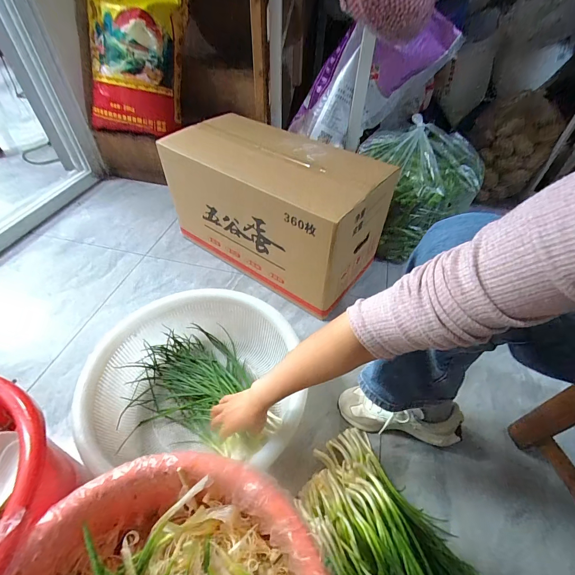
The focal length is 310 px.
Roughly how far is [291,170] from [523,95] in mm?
1122

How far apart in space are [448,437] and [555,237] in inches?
21.72

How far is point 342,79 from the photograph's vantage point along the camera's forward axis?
0.914 meters

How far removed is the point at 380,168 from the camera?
77.9 cm

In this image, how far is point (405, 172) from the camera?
2.937ft

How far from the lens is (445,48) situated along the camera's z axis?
2.870 ft

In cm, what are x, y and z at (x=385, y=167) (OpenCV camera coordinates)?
(25.0, -30.8, 78.5)

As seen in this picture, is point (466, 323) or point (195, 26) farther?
point (195, 26)

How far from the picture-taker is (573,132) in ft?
3.526

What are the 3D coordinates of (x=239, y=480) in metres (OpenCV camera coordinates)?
(-0.051, 0.207, 0.328)

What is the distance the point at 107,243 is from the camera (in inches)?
41.51

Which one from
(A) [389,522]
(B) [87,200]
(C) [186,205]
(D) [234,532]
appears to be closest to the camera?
(D) [234,532]

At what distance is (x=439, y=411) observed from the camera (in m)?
0.569

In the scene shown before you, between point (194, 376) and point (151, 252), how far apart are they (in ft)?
1.724

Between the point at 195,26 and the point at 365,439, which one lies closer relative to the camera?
the point at 365,439

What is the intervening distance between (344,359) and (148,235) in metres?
0.948

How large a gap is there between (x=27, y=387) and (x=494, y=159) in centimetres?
163.0

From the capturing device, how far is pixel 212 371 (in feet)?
2.254

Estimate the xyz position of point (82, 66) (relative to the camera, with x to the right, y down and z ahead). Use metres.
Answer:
(-0.712, -0.767, 1.065)

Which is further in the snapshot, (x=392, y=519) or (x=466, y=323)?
(x=392, y=519)

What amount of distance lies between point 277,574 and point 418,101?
157.7 centimetres

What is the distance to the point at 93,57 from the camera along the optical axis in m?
1.065

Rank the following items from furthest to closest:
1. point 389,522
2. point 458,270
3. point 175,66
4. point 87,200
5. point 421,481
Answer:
point 87,200, point 175,66, point 421,481, point 389,522, point 458,270
